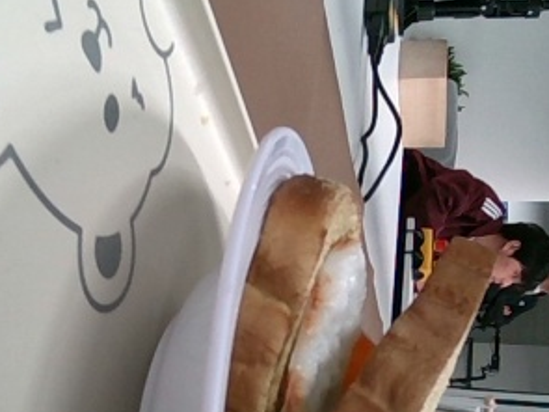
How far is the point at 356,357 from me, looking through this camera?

21.8 centimetres

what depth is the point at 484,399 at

115.9 centimetres

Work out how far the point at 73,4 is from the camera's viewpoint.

18.6 centimetres

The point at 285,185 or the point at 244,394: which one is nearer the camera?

the point at 244,394

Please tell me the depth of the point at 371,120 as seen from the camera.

92.6 centimetres

